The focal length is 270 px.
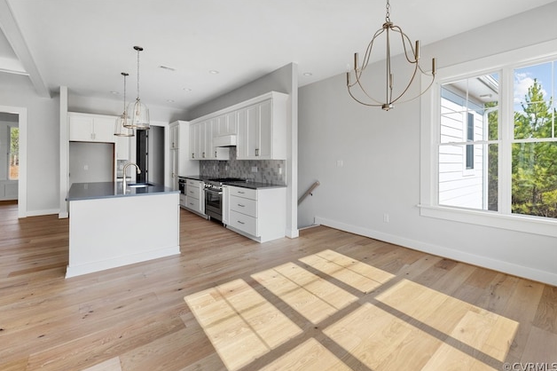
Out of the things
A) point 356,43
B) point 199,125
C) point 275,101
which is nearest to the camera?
point 356,43

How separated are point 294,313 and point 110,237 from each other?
229cm

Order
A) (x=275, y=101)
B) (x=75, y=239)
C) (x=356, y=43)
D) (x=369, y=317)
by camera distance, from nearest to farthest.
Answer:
(x=369, y=317) → (x=75, y=239) → (x=356, y=43) → (x=275, y=101)

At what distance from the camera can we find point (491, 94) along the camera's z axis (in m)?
3.14

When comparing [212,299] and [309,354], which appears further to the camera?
[212,299]

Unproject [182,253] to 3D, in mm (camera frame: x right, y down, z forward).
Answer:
(-1289, 908, 3564)

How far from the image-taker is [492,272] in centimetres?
299

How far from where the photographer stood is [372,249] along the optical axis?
3745 millimetres

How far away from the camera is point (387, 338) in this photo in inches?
72.4

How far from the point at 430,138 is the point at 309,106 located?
247 cm

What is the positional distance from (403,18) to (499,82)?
1.32m

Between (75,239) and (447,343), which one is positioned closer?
(447,343)

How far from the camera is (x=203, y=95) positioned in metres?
6.29

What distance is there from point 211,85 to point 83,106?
11.5ft

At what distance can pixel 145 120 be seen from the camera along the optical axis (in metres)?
3.58

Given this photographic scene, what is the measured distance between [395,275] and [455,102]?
2362mm

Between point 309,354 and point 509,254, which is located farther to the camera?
point 509,254

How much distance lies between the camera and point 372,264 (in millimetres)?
3226

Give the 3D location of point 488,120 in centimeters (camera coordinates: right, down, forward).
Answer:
(249, -77, 319)

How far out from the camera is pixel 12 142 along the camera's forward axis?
8041 millimetres

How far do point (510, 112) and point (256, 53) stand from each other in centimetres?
323

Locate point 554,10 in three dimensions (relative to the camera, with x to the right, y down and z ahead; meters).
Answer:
(2.72, -1.72, 2.65)

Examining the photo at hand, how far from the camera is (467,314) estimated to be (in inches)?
84.4
